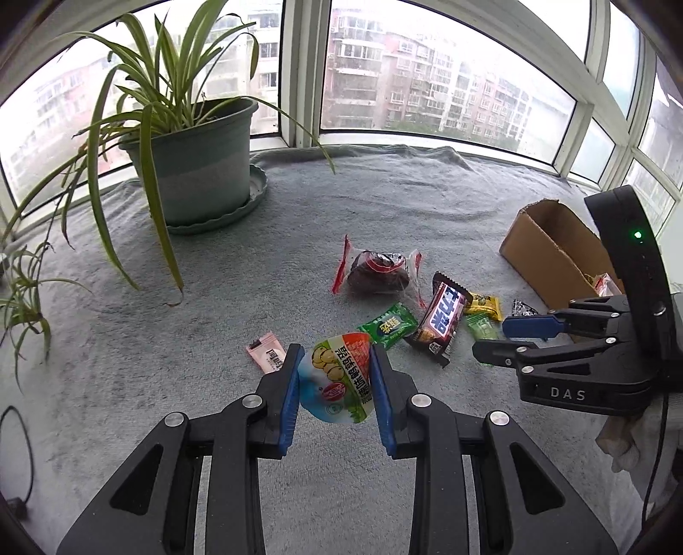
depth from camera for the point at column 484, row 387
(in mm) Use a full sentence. In camera coordinates, the point at column 484, row 387 has a depth of 166 mm.
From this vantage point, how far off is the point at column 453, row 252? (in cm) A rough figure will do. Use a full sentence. Seen from the camera, the point at column 453, row 252 lies at a depth of 26 cm.
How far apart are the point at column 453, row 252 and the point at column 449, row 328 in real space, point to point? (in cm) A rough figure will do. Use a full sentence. The point at column 453, row 252 and the point at column 449, row 328 sit about 12 cm from each other.
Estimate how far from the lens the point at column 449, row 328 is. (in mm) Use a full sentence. The point at column 449, row 328 is at a depth of 176 mm.
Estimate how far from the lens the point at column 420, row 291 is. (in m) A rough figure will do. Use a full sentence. The distance between the lens and the point at column 420, row 291 is 0.22 m.
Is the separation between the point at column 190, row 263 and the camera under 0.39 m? Yes
